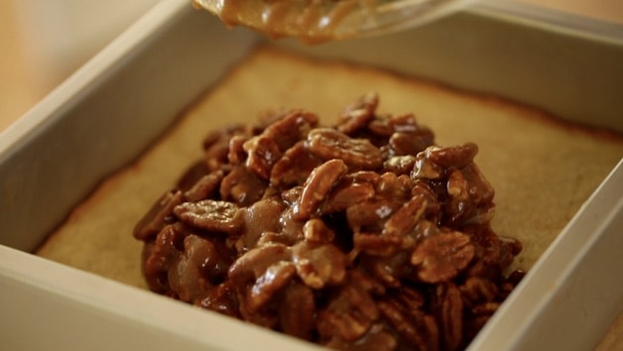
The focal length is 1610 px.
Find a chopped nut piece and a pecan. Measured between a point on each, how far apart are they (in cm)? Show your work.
Chopped nut piece: at (442, 256), depth ≈ 57.8 cm
Pecan: at (344, 149), depth ≈ 62.3 cm
Offset across the image ≈ 5.2 cm
Depth offset = 62.3 − 57.8 = 4.5 cm
Total distance = √(offset across the image² + depth offset²) = √(5.2² + 4.5²) = 6.9 cm
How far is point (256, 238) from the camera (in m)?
0.60
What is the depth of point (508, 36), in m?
0.72
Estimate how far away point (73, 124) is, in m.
0.67
